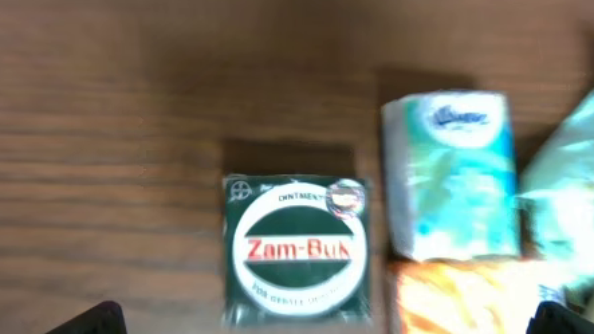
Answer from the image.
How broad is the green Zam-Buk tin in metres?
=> 0.059 m.
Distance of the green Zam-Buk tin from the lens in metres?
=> 0.184 m.
